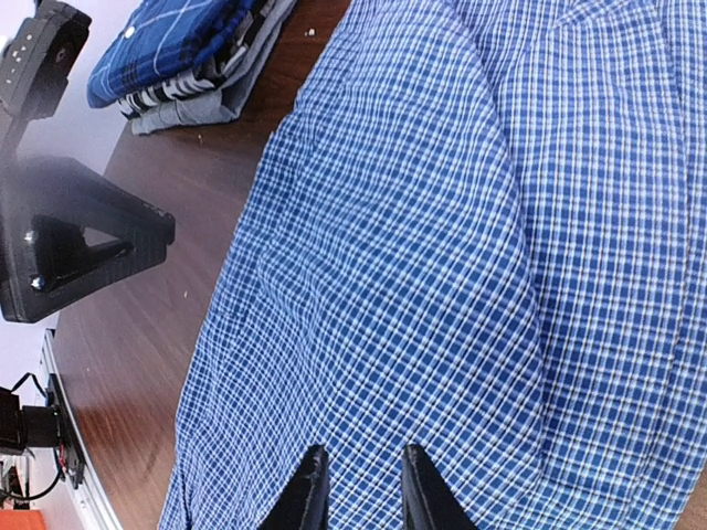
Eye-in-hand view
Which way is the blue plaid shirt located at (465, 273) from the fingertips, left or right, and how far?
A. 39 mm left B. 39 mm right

B

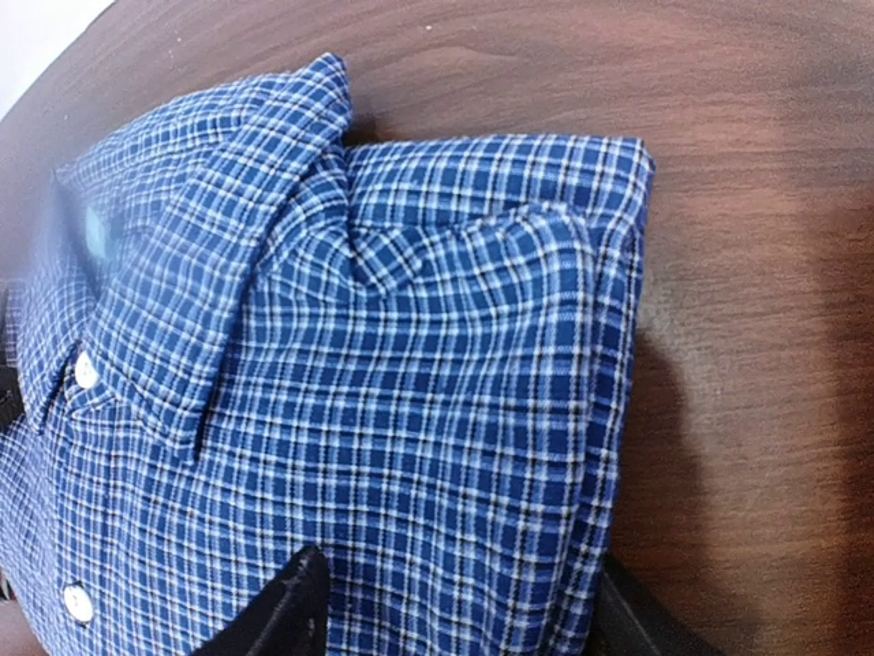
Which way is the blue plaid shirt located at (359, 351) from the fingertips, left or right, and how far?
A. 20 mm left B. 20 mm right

A

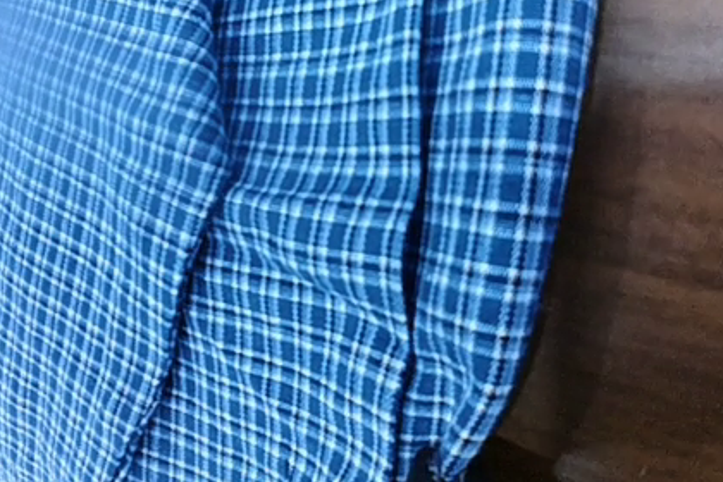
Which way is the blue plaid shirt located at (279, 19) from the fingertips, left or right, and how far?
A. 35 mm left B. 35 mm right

A

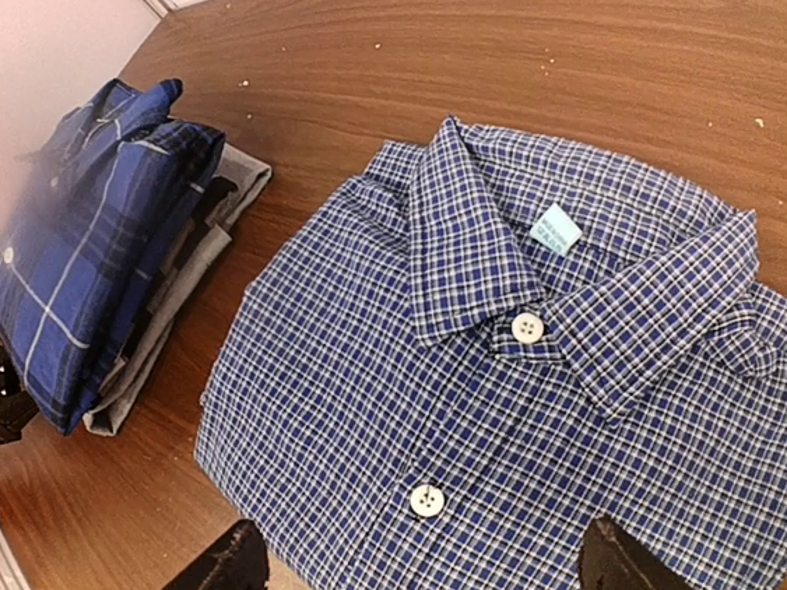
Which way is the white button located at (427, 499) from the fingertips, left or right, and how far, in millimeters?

2 mm right.

